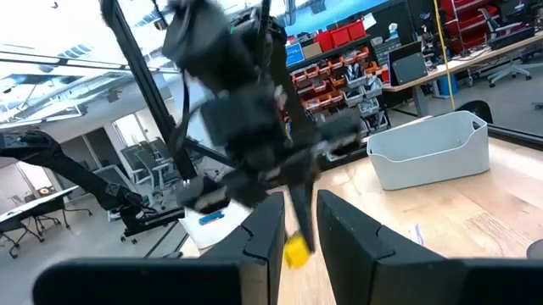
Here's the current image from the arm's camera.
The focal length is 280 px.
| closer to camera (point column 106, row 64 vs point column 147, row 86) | point column 147, row 86 |
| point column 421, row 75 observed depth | 2.09 metres |
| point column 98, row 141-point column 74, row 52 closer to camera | point column 74, row 52 |
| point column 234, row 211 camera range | 0.57 metres |
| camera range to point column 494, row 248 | 0.31 metres |
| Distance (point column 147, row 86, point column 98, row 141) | 4.51 metres |
